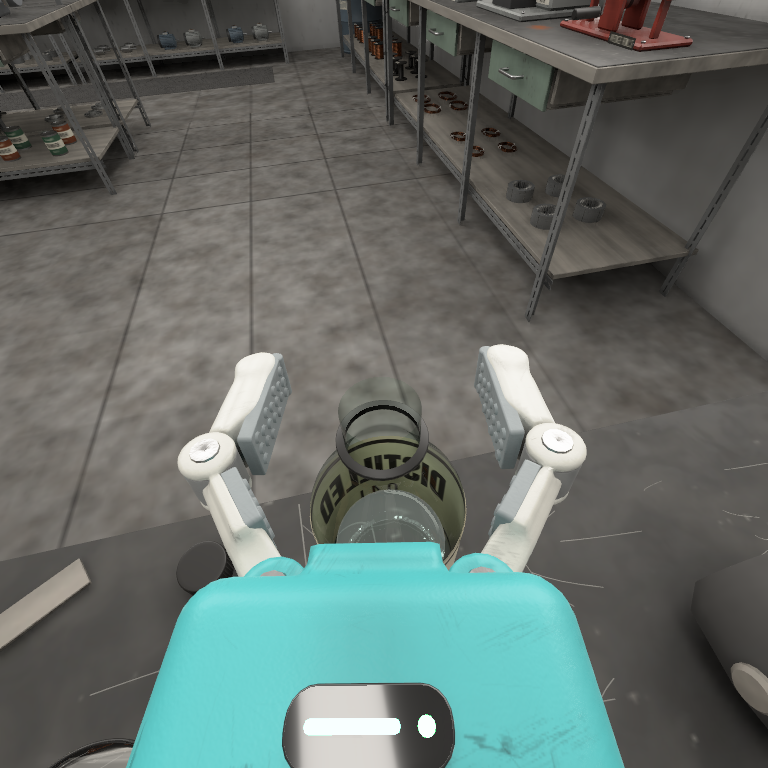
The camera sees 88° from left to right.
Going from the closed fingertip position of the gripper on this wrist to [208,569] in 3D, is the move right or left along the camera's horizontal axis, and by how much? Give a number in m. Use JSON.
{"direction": "left", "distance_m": 0.112}

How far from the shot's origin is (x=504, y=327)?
1.53 m

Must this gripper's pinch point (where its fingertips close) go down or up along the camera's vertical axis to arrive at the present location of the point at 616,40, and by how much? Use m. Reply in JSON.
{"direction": "up", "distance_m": 0.902}

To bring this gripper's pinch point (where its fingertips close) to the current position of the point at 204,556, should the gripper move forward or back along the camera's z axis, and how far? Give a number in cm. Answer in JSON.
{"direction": "forward", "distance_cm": 13.9}

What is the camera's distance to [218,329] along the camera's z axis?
1.59 m

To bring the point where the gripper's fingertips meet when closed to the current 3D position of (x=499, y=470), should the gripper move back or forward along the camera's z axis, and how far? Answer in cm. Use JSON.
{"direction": "forward", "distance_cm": 18.8}

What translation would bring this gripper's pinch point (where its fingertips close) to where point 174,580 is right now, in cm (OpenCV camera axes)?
(-13.9, 13.3, 14.6)

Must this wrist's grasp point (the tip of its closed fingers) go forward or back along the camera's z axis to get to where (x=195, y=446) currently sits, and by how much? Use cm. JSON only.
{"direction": "back", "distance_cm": 2.9}

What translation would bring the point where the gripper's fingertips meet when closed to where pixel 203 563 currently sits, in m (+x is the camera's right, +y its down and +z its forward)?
(-0.116, 0.118, 0.137)

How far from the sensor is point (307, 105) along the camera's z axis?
3.52 meters

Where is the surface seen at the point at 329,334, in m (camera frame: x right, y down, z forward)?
(-0.212, -0.193, 1.548)

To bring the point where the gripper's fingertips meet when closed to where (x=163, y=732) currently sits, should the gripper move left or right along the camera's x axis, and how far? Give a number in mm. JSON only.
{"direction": "left", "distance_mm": 24}

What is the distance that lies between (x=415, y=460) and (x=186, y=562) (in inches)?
8.26

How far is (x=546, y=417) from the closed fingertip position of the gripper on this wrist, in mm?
48

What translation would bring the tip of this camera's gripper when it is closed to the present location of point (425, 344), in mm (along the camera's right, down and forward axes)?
(156, -146, 1370)

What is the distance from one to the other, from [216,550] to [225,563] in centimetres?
1.1

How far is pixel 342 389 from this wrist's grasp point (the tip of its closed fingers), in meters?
1.25

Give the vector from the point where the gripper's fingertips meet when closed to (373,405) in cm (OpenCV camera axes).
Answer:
(-0.3, 1.0, 2.4)

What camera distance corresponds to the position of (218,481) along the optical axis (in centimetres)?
8.6
